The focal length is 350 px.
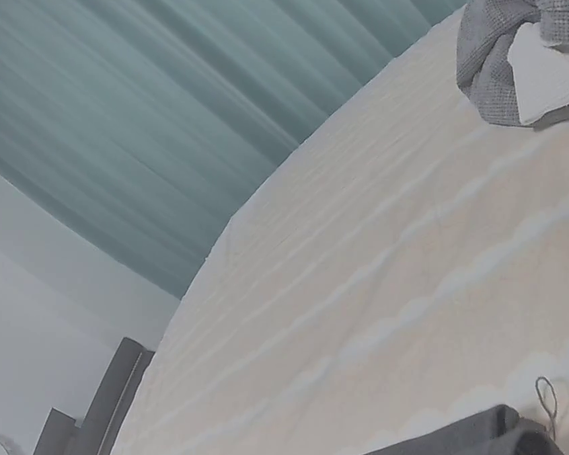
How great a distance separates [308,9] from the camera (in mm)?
1331

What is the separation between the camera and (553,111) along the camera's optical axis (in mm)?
185

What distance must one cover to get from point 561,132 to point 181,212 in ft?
7.03

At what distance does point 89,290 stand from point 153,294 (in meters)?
0.46

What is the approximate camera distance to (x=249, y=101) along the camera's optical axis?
64.65 inches

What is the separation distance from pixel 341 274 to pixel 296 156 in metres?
0.95

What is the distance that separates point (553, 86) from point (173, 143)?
190.3 centimetres

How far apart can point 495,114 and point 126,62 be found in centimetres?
184.1

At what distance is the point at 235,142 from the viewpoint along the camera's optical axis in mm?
1790

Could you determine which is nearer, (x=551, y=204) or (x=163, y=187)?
(x=551, y=204)

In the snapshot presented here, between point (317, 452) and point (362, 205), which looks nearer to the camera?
point (317, 452)

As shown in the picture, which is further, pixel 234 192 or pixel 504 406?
pixel 234 192

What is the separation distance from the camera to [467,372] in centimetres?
13.0

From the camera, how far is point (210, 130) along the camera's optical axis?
178.6 centimetres

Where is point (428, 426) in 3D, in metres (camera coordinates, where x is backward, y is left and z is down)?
(-0.128, -0.060, 0.088)

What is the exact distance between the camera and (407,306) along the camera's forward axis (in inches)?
7.76

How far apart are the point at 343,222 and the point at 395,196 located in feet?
0.28

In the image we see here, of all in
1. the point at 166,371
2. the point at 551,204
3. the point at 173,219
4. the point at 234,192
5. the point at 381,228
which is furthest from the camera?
the point at 173,219

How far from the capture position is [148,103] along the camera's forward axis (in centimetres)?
177.9

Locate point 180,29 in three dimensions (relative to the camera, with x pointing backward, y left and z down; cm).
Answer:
(-151.9, 49.1, -85.4)

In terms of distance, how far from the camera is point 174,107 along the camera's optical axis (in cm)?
176.3

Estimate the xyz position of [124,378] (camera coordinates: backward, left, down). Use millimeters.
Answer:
(-2221, 1119, 927)

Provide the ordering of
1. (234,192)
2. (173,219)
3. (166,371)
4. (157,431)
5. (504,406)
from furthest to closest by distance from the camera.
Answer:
1. (173,219)
2. (234,192)
3. (166,371)
4. (157,431)
5. (504,406)
